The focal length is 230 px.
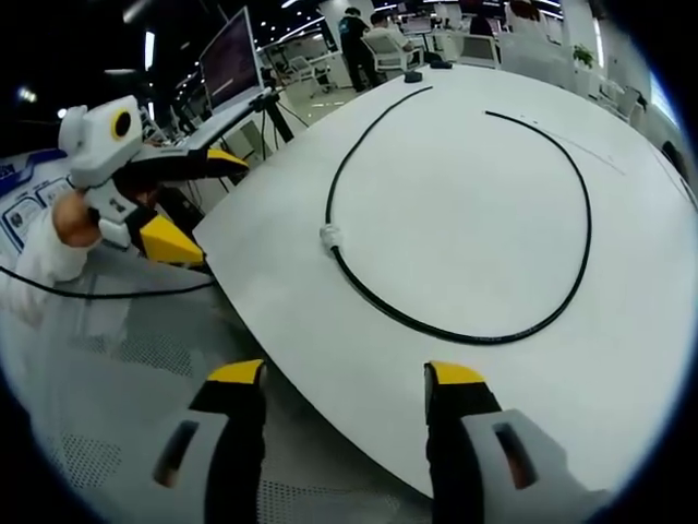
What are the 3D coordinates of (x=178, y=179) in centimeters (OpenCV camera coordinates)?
(-17.6, -8.7, 17.9)

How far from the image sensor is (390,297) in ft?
0.69

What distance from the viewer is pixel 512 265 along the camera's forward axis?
0.598 feet

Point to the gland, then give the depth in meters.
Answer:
(331, 236), 0.253 meters

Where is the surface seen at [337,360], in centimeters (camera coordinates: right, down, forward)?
(-1.0, 8.6, 19.1)

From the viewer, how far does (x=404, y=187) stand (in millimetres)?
285

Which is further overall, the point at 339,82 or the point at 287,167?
the point at 339,82

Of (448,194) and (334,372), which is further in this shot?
(448,194)

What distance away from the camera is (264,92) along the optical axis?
1.244ft

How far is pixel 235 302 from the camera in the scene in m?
0.27

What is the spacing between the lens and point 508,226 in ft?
0.67

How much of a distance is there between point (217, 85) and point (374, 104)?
0.47 m

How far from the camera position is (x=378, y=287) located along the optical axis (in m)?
0.22

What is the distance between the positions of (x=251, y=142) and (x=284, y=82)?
4.31 metres

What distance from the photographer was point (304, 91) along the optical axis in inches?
146.96

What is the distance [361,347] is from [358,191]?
208mm

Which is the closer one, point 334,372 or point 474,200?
point 334,372

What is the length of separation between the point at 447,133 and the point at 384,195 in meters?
0.20
